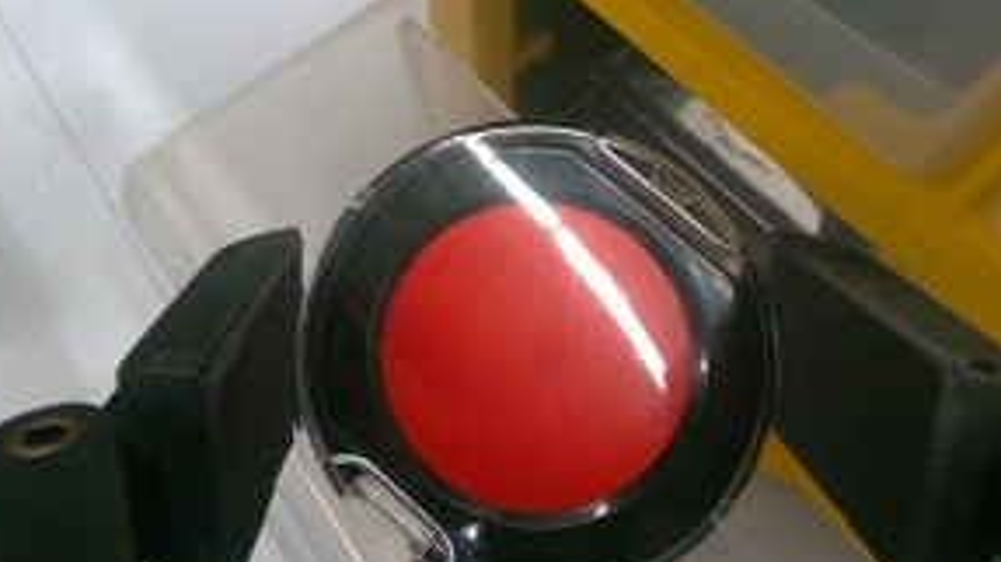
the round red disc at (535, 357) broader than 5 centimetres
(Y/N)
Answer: N
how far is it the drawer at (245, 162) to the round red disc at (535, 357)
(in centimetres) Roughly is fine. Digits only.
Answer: 13
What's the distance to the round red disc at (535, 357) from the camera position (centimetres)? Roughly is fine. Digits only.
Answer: 8
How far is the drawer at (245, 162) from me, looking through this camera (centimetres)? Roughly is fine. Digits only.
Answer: 19
